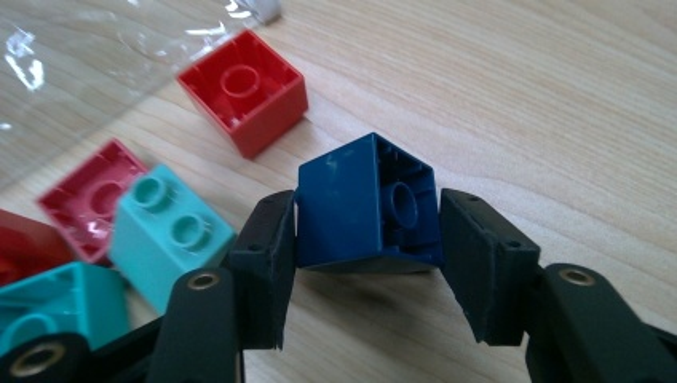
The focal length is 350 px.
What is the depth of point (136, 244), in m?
0.095
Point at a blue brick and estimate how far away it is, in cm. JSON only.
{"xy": [364, 192], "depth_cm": 7.7}
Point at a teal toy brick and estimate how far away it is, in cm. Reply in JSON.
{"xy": [173, 235], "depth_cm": 8.9}
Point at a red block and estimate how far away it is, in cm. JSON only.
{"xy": [243, 85], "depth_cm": 12.2}
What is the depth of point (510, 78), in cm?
14.0
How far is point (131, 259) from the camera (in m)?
0.098
